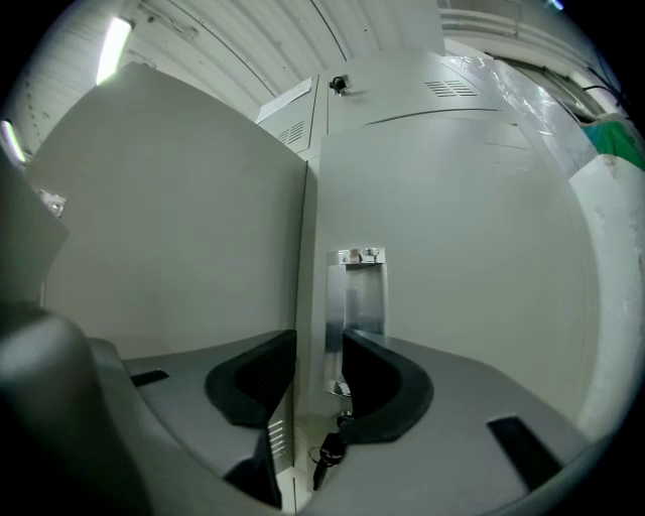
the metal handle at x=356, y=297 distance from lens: 10 centimetres
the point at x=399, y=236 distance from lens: 11 centimetres
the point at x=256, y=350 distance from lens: 6 centimetres
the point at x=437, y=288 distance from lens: 9 centimetres
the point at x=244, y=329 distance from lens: 11 centimetres
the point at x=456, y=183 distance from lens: 10 centimetres
